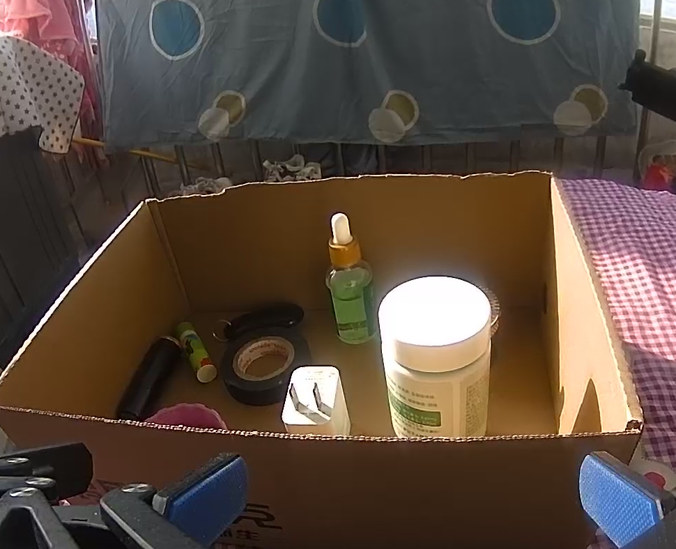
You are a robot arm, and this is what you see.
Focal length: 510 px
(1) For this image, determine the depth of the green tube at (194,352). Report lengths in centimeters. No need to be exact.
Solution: 36
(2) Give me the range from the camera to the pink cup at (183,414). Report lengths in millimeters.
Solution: 302
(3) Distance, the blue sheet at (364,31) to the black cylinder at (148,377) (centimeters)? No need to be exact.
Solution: 128
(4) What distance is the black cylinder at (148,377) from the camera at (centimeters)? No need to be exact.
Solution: 34
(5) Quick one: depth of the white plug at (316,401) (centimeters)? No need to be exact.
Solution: 26
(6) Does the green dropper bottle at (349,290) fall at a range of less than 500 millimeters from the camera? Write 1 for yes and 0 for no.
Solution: 1
